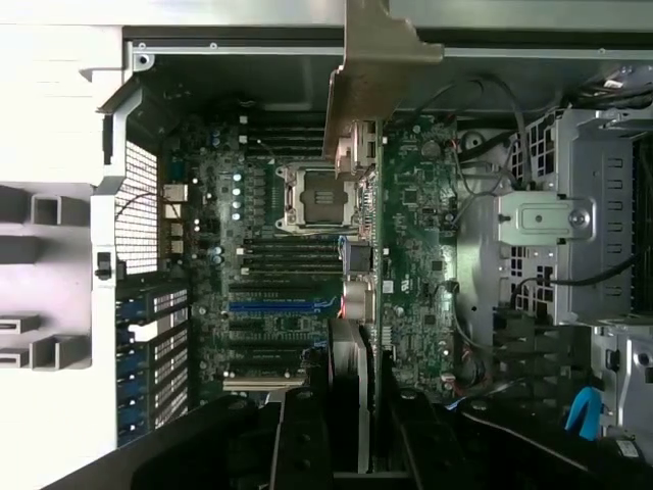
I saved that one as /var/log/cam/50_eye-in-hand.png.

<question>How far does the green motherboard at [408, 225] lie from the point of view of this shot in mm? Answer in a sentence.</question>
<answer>The depth is 431 mm.</answer>
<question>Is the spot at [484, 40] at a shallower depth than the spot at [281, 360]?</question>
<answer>Yes.</answer>
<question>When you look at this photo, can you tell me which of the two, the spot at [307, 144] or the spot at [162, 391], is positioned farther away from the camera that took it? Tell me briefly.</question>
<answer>The spot at [307, 144], I'd say.</answer>
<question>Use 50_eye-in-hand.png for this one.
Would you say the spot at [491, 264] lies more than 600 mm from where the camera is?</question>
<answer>No.</answer>
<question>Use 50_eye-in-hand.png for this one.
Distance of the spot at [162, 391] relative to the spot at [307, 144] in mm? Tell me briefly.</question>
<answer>Just about 278 mm.</answer>
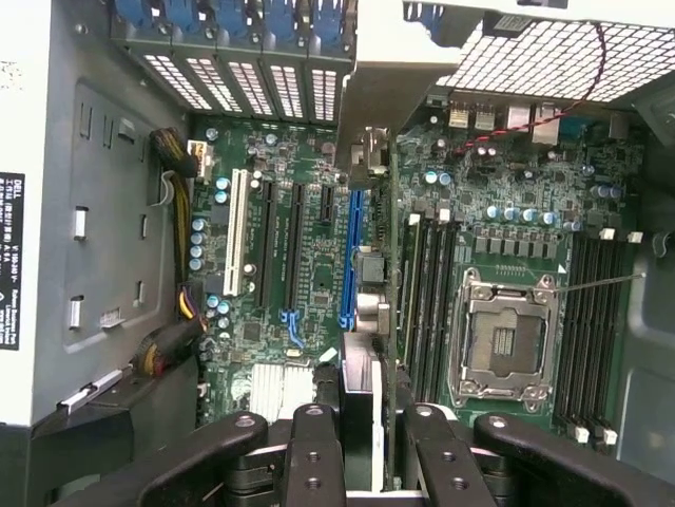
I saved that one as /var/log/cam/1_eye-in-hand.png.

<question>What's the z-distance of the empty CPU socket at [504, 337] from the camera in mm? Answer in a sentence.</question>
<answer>Its depth is about 299 mm.</answer>
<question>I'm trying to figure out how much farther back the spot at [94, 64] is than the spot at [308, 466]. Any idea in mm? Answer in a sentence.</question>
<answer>The spot at [94, 64] sits 92 mm further back.</answer>
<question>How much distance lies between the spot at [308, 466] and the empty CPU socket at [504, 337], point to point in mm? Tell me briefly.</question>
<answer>Best guess: 253 mm.</answer>
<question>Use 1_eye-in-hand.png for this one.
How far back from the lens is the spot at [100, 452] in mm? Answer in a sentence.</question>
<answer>It's roughly 175 mm from the lens.</answer>
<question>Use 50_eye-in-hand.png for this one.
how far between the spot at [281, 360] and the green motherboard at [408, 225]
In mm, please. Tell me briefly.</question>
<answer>About 199 mm, straight-line.</answer>
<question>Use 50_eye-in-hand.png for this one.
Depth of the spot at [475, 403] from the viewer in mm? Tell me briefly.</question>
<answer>About 104 mm.</answer>
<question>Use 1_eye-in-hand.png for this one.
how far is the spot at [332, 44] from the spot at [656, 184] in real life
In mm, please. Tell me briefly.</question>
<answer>approx 251 mm</answer>
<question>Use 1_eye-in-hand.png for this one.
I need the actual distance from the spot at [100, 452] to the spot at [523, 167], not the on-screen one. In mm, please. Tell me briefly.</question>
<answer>roughly 301 mm</answer>
